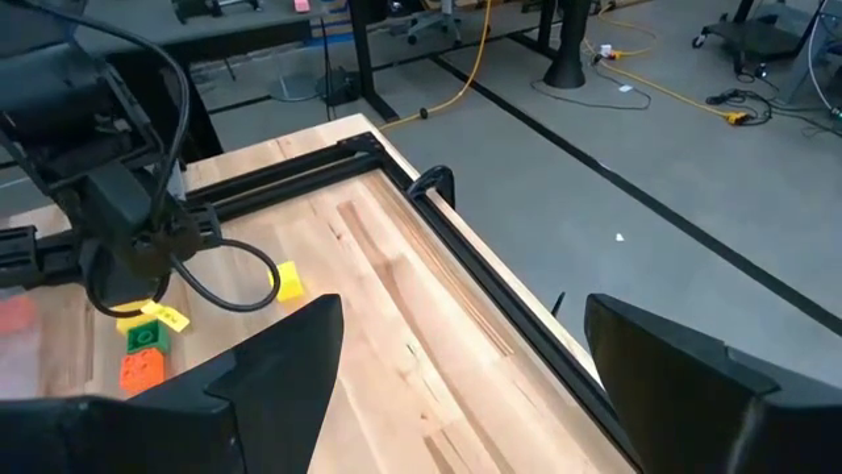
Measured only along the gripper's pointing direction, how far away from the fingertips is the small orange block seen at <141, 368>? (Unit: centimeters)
Roughly 25.3 centimeters.
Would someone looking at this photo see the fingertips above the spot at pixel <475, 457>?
Yes.
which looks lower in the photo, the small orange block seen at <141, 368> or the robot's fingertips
The small orange block seen at <141, 368>.
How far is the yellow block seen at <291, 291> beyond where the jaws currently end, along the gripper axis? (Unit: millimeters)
Roughly 346 millimeters.
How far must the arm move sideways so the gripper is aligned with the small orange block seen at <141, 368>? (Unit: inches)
Left: 11.7 inches.
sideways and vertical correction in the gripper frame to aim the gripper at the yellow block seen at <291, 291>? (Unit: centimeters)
Left: 17.2 centimeters, down: 17.7 centimeters.
